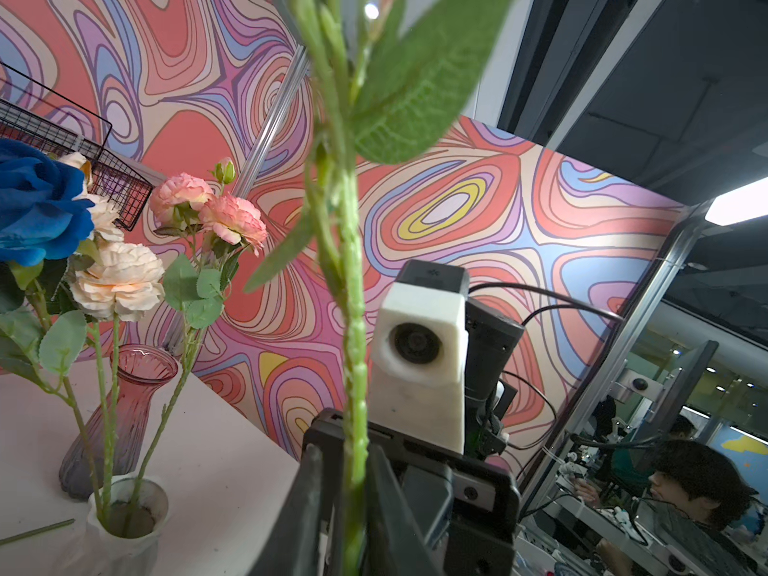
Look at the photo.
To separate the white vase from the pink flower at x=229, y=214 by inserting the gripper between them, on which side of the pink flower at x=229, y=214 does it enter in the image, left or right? Left.
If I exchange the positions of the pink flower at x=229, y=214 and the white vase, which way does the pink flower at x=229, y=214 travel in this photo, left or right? Left.
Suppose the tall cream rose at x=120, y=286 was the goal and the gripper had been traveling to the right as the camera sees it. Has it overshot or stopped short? Overshot.
